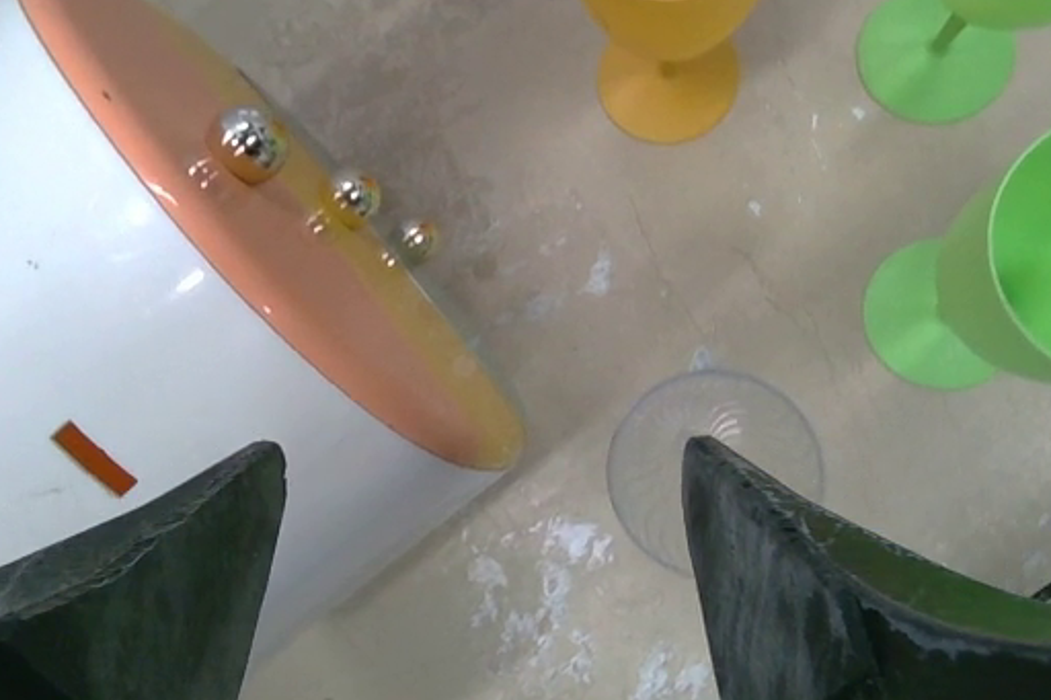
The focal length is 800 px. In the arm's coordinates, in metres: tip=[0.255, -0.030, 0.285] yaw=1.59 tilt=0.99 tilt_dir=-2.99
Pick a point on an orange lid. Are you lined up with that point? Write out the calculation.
Orange lid: at (152, 83)
Going straight down, the gripper lands at: (608, 448)
Gap right in the image ≈ -0.105 m
Gap up in the image ≈ 0.102 m
Image right, in the arm's axes = (cos(yaw), sin(yaw)) = (cos(1.59), sin(1.59)) = (-0.019, 1.000)
Image up, in the arm's axes = (-sin(yaw), cos(yaw)) = (-1.000, -0.019)
Move = gap right * image right + gap up * image up = -0.105 * (-0.019, 1.000) + 0.102 * (-1.000, -0.019) = (-0.100, -0.107) m
New position = tip + move = (0.255, -0.030) + (-0.100, -0.107) = (0.155, -0.137) m
Distance to move = sqrt((-0.100)^2 + (-0.107)^2) = 0.146 m
Lined up (within 0.02 m)? 0.146 >= 0.02, so no
